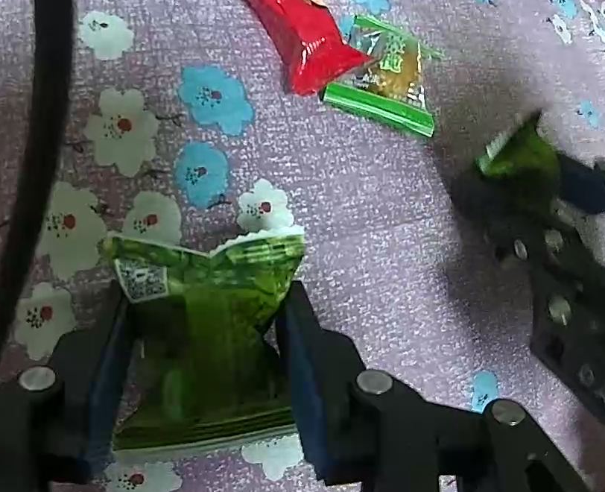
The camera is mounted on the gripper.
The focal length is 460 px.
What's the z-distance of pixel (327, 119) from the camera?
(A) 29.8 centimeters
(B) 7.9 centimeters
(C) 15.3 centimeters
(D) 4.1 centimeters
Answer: C
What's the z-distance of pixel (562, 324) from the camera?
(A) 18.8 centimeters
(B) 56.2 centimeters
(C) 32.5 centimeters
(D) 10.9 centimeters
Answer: D
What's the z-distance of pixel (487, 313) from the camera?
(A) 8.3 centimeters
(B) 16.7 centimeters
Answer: B
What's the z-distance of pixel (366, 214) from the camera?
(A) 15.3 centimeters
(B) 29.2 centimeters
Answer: A
